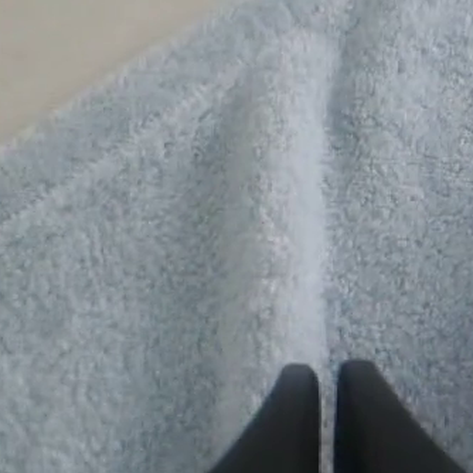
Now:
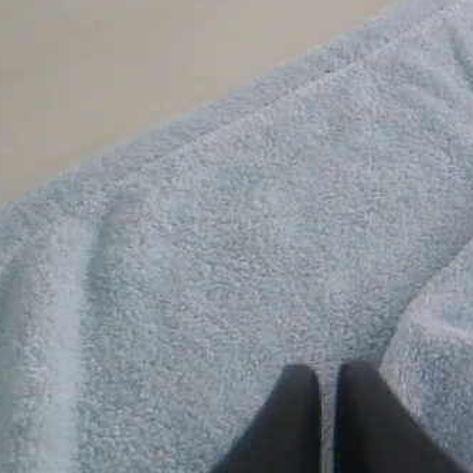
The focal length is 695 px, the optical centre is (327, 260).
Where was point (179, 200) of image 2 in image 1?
[448, 11]
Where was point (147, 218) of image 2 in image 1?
[407, 35]
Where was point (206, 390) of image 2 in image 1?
out of view
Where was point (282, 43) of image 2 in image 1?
out of view
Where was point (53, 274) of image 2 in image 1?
[285, 107]
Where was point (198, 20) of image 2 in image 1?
out of view
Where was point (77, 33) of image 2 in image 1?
out of view
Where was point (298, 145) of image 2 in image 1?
out of view
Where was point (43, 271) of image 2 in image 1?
[272, 103]
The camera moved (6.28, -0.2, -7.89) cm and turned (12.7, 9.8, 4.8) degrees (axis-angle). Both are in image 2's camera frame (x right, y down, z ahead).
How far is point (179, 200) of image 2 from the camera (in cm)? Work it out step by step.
Match in image 1: (448, 11)
Lens distortion: small
With the camera's turn undone = (448, 11) rotated by (-12.7, -9.8, -4.8) degrees = (311, 173)
Disparity in x = 311 - 179 = 132 px
Pixels from centre = 311 - 327 = -16 px
Depth = (focal length * move right - pixels from centre * move ahead) / disparity = (695 * 6.28 - (-16) * (-7.89)) / 132 = (4364.6 - 126.24) / 132 = 4238.36 / 132 = 32.1 cm
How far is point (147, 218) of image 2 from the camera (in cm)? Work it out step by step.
Match in image 1: (407, 35)
Lens distortion: small
With the camera's turn undone = (407, 35) rotated by (-12.7, -9.8, -4.8) degrees = (275, 196)
Disparity in x = 275 - 147 = 128 px
Pixels from centre = 275 - 327 = -52 px
Depth = (focal length * move right - pixels from centre * move ahead) / disparity = (695 * 6.28 - (-52) * (-7.89)) / 128 = (4364.6 - 410.28) / 128 = 3954.32 / 128 = 30.9 cm
